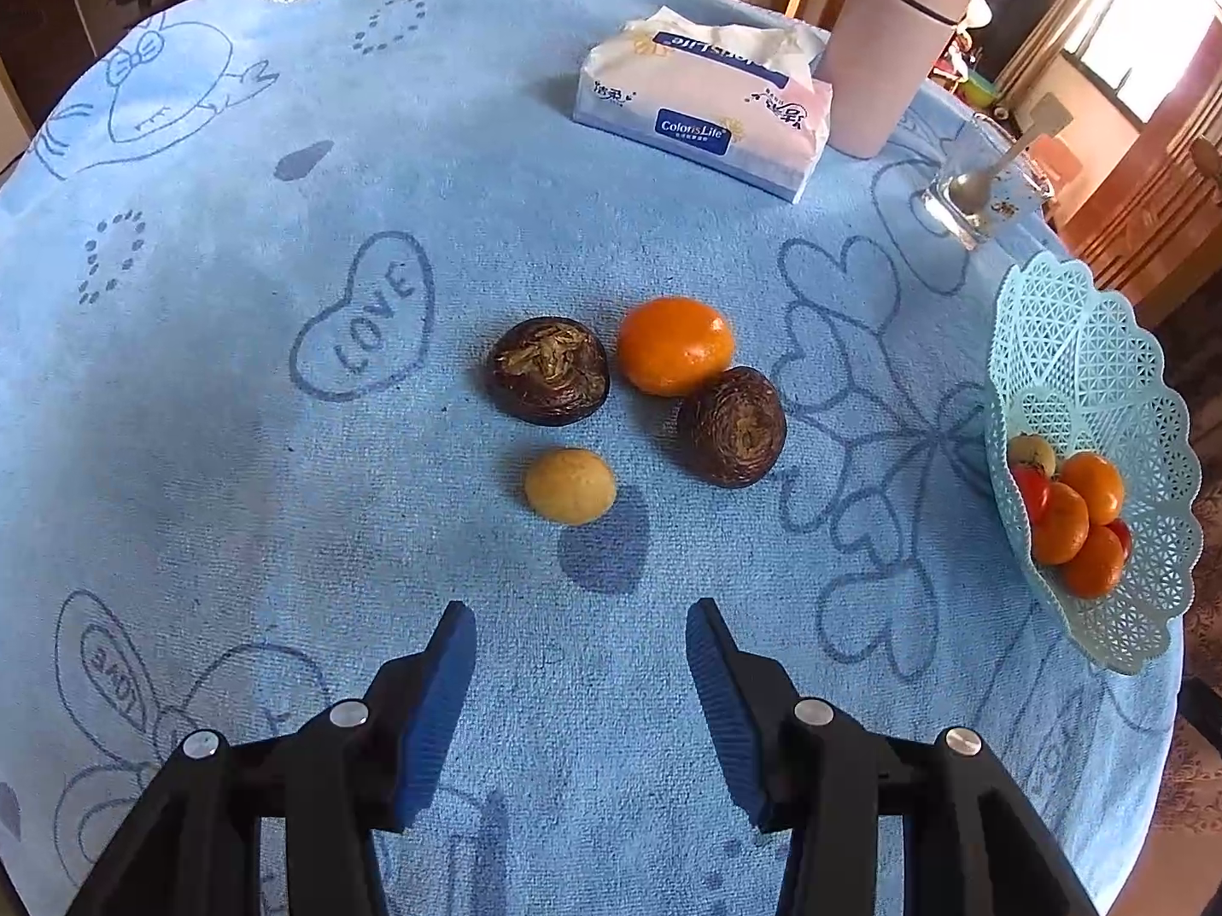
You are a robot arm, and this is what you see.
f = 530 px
- gripper opening for the mandarin: 0.04 m
- distance from camera to the spoon: 0.22 m
- the small yellowish round fruit at pixel (570, 485) width, estimated: 0.03 m
- the dark brown wrinkled fruit at pixel (550, 370)_width: 0.04 m
- the tissue pack/the tabletop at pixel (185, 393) closer to camera: the tabletop
